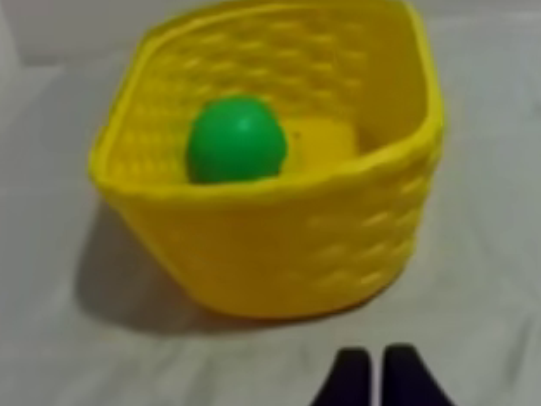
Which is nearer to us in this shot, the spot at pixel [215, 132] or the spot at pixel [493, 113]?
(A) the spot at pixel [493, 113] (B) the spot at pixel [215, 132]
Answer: (B)
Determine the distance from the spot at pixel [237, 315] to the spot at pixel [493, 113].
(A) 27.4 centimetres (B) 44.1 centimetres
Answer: (A)
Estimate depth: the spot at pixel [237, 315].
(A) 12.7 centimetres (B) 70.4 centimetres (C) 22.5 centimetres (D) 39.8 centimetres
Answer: (D)
